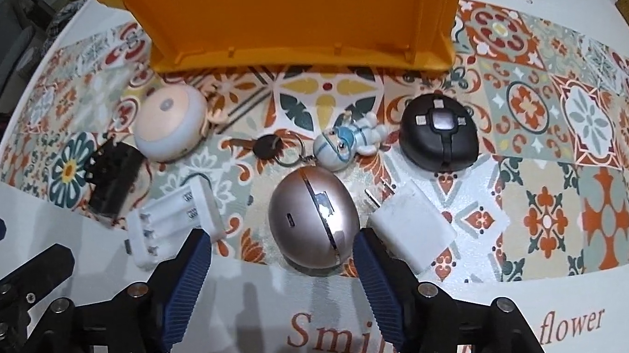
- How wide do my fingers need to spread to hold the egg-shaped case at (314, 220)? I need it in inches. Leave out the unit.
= 2.0
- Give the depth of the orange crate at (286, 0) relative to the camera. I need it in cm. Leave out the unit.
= 17.6
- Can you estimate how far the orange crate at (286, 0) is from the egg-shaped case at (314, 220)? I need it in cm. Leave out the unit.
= 14.7
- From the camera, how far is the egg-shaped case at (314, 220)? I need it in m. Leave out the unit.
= 0.154
